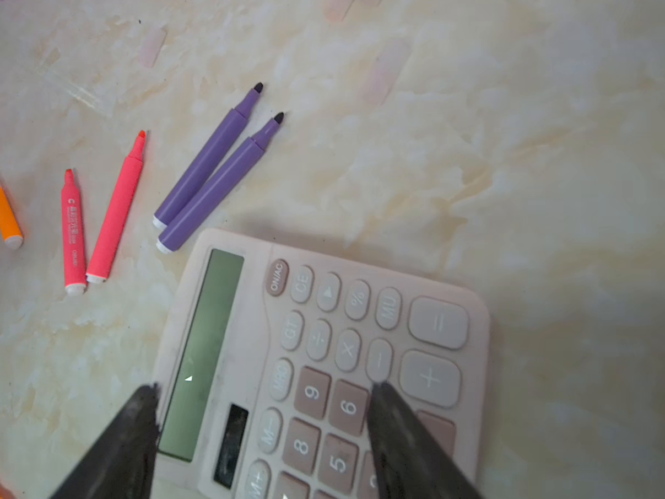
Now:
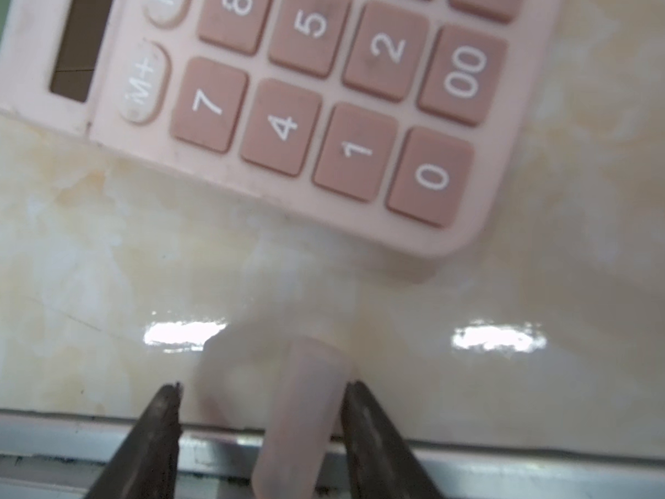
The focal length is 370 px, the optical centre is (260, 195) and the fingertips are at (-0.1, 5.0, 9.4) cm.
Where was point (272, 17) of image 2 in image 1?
[318, 456]
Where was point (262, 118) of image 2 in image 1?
out of view
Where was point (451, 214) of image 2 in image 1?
out of view
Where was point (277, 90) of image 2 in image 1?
out of view
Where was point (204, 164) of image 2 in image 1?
out of view
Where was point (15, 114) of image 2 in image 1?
[198, 492]
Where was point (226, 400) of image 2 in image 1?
out of view
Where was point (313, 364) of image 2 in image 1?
out of view
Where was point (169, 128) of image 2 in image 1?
out of view
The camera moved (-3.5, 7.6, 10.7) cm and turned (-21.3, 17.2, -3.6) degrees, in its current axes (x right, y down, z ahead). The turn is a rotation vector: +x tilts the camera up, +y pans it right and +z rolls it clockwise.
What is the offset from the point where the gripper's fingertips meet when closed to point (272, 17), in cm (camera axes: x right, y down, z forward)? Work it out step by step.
In image 1: (318, 456)
Lens distortion: small, but non-square pixels can throw off triangulation
Estimated depth: about 8.2 cm
Right of the camera: about 0.3 cm
Down from the camera: about -3.7 cm
Offset = (right, down, depth) - fingertips = (0.3, -3.7, 8.2) - (-0.1, 5.0, 9.4) = (0.4, -8.7, -1.2) cm
Between the fingers? no
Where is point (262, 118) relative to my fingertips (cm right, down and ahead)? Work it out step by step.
In image 1: out of view, so can't triangulate
Estimated depth: about 8.1 cm
Right of the camera = (x - centre x) * depth / focal length = (262 - 260) * 8.1 / 370 = 0.0 cm
Down from the camera = (y - centre y) * depth / focal length = (118 - 195) * 8.1 / 370 = -1.7 cm
Offset = (right, down, depth) - fingertips = (0.0, -1.7, 8.1) - (-0.1, 5.0, 9.4) = (0.1, -6.7, -1.3) cm
Between the fingers? no
